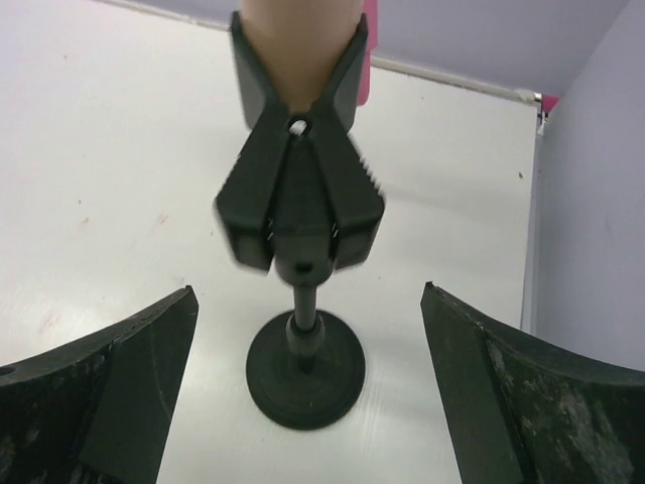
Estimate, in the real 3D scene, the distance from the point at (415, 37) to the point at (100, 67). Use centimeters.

I'd say 43.6 centimeters.

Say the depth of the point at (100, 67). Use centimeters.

That's 53.9 centimeters.

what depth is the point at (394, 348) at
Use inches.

Estimated at 15.0 inches.

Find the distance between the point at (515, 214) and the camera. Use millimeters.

455 millimeters.

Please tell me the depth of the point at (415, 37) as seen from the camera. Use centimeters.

Somewhere near 53.7 centimeters.

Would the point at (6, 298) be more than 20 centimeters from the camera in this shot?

Yes

